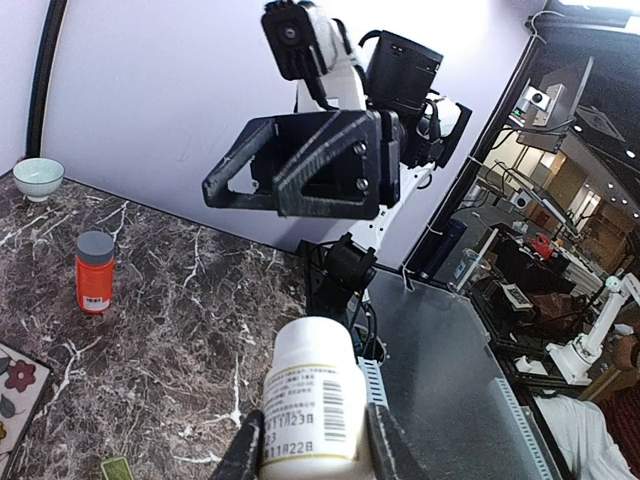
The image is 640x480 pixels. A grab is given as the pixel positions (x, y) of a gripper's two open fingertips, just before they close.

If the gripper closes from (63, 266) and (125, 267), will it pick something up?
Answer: Yes

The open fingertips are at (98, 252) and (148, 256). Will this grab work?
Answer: No

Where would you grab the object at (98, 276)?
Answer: [[69, 260], [120, 263]]

